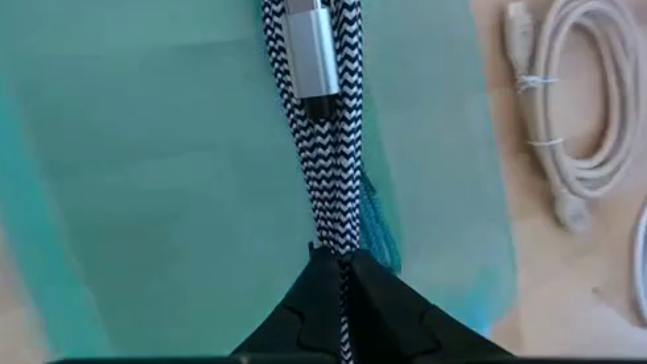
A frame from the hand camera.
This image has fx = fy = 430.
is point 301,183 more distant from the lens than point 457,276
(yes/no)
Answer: no
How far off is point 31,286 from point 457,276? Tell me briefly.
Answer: roughly 237 mm
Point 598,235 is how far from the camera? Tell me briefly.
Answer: It's roughly 358 mm from the lens.
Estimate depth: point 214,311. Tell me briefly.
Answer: Maybe 202 mm.
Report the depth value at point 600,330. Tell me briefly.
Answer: Estimated at 365 mm.
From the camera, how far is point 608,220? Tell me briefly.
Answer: Roughly 363 mm.
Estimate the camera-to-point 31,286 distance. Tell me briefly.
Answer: It's about 164 mm away.
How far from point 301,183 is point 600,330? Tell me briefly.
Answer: About 307 mm.
